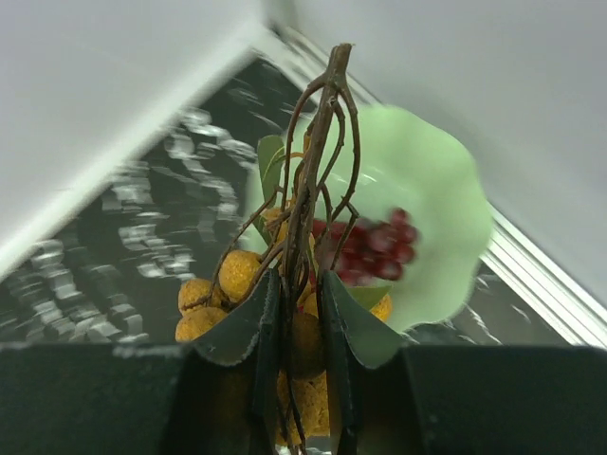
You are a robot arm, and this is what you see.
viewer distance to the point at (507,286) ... 14.5 inches
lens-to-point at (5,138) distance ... 14.9 inches
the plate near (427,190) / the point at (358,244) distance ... 3.6 inches
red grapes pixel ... (375,251)
